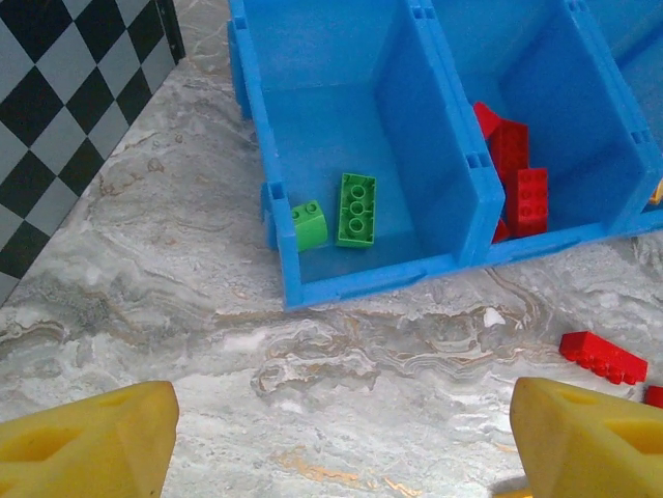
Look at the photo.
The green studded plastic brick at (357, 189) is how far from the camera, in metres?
The green studded plastic brick at (357, 189) sits about 0.370m away.
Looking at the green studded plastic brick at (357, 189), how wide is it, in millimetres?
The green studded plastic brick at (357, 189): about 32mm.
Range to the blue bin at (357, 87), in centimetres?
About 41.9cm from the camera.
